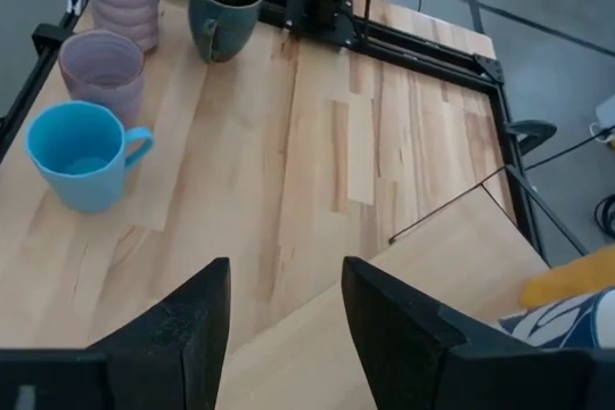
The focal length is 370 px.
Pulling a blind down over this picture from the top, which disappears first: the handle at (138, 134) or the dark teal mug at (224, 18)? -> the dark teal mug
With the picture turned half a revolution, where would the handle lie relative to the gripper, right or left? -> right
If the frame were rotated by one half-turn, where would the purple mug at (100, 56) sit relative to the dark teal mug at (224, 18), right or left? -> right
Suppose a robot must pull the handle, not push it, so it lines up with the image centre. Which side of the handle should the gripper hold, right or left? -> right
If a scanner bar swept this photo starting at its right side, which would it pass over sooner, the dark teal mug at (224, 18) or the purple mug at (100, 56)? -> the dark teal mug
